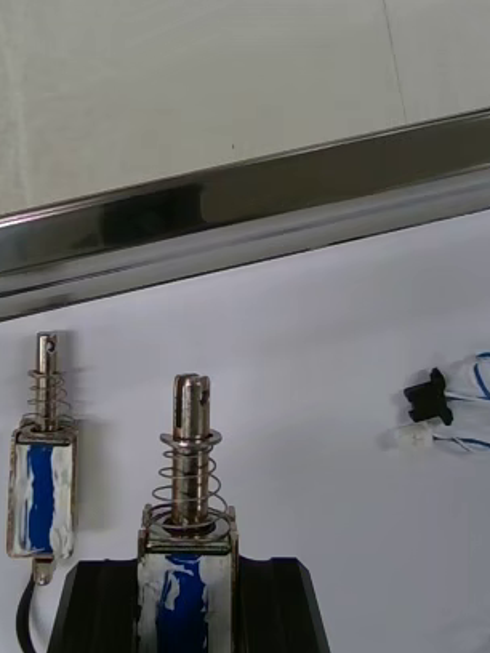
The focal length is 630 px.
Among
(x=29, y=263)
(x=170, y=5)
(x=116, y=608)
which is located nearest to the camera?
(x=116, y=608)

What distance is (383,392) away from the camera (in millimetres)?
171

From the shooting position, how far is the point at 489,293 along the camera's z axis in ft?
0.561

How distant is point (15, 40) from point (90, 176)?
0.122 ft

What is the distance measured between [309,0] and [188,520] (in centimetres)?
12.6

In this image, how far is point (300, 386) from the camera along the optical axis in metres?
0.167

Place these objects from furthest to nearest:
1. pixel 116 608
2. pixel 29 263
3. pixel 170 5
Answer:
pixel 170 5 > pixel 29 263 > pixel 116 608

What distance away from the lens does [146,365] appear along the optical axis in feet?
0.525

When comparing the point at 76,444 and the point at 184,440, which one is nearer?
the point at 184,440

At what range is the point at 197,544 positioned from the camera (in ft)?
0.314

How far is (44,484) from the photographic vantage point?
0.147m

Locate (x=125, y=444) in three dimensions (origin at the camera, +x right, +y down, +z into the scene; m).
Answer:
(-0.031, 0.030, 0.163)

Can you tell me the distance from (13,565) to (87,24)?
139mm

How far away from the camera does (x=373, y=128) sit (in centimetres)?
16.1

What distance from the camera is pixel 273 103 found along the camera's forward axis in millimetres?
155

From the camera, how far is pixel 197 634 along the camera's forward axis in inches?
3.72

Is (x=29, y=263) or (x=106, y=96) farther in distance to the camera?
(x=106, y=96)

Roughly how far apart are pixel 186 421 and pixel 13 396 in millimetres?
76

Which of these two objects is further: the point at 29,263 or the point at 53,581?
the point at 53,581

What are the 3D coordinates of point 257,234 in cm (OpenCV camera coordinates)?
(0.3, -2.1, 14.2)

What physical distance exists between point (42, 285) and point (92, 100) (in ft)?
0.158

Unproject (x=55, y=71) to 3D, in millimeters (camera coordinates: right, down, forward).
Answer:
(-46, -62, 146)
